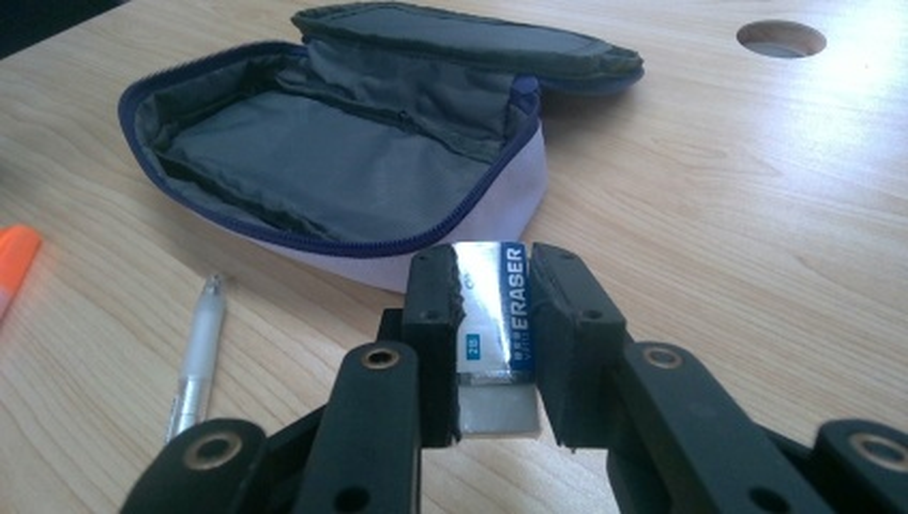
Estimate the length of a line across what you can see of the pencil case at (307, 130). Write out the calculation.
Physical size ≈ 21.5 cm
Endpoints: (121, 100), (544, 170)
Size in pixels = √((544 - 121)² + (170 - 100)²) = 429 px
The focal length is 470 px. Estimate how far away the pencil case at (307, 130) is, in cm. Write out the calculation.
Depth = focal length × physical size / size in pixels = 470 × 21.5 / 429 = 23.6 cm
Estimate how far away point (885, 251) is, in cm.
18.7
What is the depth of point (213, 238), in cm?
23.3
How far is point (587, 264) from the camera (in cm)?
19.9
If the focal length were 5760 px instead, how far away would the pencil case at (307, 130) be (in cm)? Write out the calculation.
Depth = focal length × physical size / size in pixels = 5760 × 21.5 / 429 = 288.7 cm
